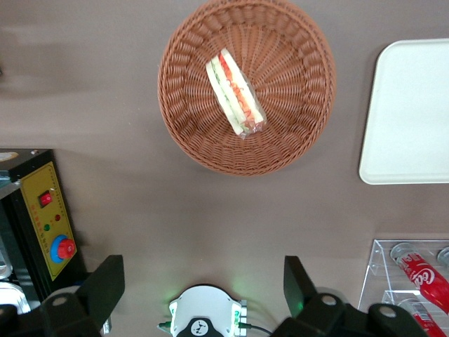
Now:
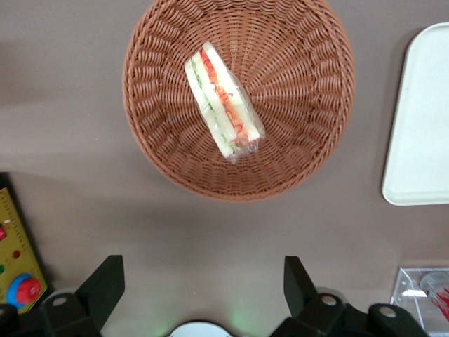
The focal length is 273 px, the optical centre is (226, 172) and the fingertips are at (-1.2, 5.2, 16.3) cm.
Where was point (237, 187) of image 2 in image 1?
[242, 164]
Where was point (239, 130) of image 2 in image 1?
[248, 114]
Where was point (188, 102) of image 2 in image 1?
[206, 95]
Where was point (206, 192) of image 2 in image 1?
[218, 166]
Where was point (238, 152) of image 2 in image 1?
[247, 131]
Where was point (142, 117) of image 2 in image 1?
[171, 105]
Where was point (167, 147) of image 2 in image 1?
[188, 130]
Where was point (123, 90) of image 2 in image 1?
[158, 83]
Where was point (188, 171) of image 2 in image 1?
[204, 150]
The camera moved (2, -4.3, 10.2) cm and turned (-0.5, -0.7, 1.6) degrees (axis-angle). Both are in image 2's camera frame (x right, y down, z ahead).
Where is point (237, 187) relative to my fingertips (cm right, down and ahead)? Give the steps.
Same point in image 1: (242, 164)
Lens distortion: small
Without the rotation = (242, 164) rotated by (0.5, 0.7, -1.6) degrees = (245, 161)
Disparity in y = 161 - 187 = -26 px
Pixels from centre = 161 - 172 = -11 px
Depth = (focal length * move down - pixels from centre * move ahead) / disparity = (273 * (-4.3) - (-11) * 10.2) / (-26) = (-1173.9 - (-112.2)) / (-26) = -1061.7 / (-26) = 40.8 cm
Right of the camera = (x - centre x) * depth / focal length = (237 - 226) * 40.8 / 273 = 1.6 cm
Down from the camera = (y - centre y) * depth / focal length = (187 - 172) * 40.8 / 273 = 2.2 cm
From the fingertips = (right, down, depth) - fingertips = (1.6, 2.2, 40.8) - (-1.2, 5.2, 16.3) = (2.8, -3.0, 24.5) cm
Between the fingers? no
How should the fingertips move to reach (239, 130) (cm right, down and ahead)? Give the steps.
Same point in image 1: (248, 114)
Lens distortion: small
Without the rotation = (248, 114) rotated by (0.5, 0.7, -1.6) degrees = (250, 111)
Disparity in y = 111 - 130 = -19 px
Pixels from centre = 111 - 172 = -61 px
Depth = (focal length * move down - pixels from centre * move ahead) / disparity = (273 * (-4.3) - (-61) * 10.2) / (-19) = (-1173.9 - (-622.2)) / (-19) = -551.7 / (-19) = 29.0 cm
Right of the camera = (x - centre x) * depth / focal length = (239 - 226) * 29.0 / 273 = 1.4 cm
Down from the camera = (y - centre y) * depth / focal length = (130 - 172) * 29.0 / 273 = -4.5 cm
From the fingertips = (right, down, depth) - fingertips = (1.4, -4.5, 29.0) - (-1.2, 5.2, 16.3) = (2.6, -9.7, 12.7) cm
Between the fingers? no
